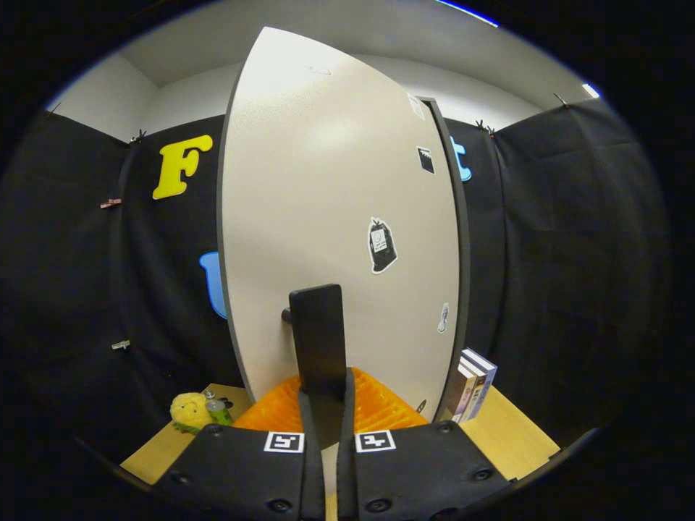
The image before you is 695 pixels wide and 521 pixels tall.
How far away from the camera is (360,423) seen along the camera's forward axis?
0.07 metres

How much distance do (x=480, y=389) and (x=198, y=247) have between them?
101.3 centimetres

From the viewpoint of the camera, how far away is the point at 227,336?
741mm

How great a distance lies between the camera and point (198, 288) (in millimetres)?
726

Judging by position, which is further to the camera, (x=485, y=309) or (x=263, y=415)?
(x=485, y=309)

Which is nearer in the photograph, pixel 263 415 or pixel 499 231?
pixel 263 415

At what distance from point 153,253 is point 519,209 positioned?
5.005 ft

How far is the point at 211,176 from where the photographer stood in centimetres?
72.5

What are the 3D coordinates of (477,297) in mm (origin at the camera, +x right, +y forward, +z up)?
(565, 908, -174)

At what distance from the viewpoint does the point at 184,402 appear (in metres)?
0.44

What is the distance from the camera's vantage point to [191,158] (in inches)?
27.63

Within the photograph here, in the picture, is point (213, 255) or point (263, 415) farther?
point (213, 255)

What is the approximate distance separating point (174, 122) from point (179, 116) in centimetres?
4.3

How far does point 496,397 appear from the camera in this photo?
54.2 centimetres

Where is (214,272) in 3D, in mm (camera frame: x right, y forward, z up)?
(-457, 727, -44)

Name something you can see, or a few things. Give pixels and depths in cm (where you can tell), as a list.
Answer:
- shoe cabinet door [327,202]
- small green can [218,411]: 44.4 cm
- fluffy yellow toy [190,411]: 42.2 cm
- light wooden bench [509,434]

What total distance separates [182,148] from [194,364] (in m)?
1.01

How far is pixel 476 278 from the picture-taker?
0.91 m
